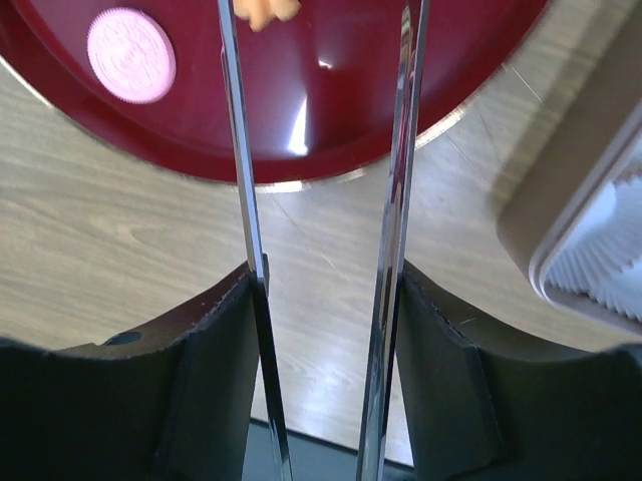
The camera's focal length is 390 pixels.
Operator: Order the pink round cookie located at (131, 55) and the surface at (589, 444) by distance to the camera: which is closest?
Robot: The surface at (589, 444).
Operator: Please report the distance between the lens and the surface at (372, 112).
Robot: 216 mm.
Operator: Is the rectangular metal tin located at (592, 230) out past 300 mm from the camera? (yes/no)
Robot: No.
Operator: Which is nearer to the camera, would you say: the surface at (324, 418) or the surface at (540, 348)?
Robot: The surface at (540, 348).
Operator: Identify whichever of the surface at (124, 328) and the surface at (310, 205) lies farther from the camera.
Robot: The surface at (124, 328).
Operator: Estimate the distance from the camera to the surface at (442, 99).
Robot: 200 mm.
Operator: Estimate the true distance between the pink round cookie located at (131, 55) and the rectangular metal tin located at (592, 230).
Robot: 277 mm.
